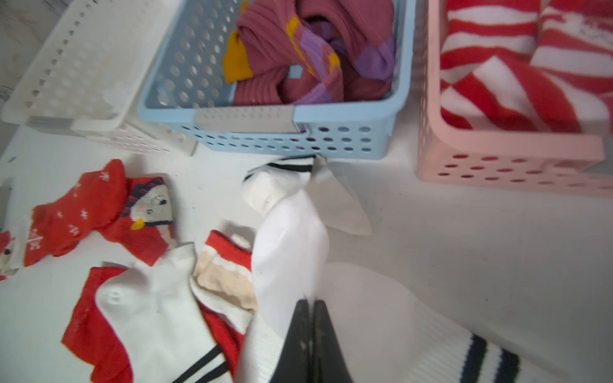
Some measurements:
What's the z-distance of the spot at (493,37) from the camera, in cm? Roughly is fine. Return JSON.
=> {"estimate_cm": 19}
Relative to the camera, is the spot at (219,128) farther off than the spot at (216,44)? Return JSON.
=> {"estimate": false}
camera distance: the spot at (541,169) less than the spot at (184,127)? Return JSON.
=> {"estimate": true}
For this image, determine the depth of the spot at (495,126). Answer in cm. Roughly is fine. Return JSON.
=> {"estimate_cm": 16}
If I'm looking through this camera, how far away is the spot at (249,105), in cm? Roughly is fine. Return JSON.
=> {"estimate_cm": 23}
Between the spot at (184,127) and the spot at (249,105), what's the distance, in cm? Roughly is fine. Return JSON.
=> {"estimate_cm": 7}
